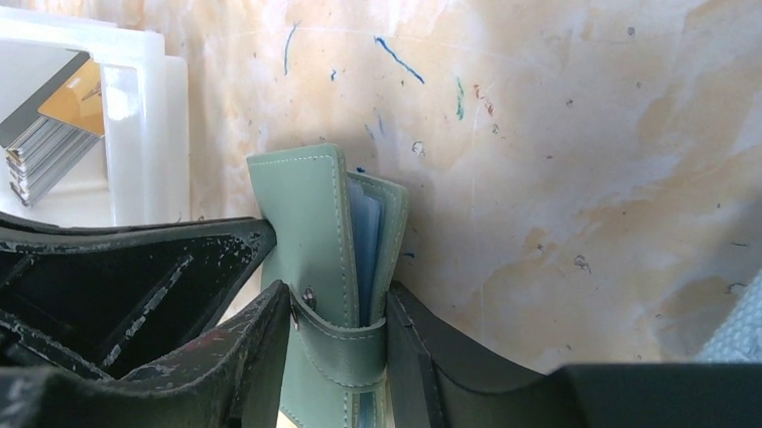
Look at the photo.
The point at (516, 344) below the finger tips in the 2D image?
yes
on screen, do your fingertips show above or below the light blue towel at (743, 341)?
above
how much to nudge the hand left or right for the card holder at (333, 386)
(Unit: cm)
0.2cm to the left
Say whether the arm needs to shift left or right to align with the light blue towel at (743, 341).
right
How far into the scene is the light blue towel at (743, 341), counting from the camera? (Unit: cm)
7.1cm
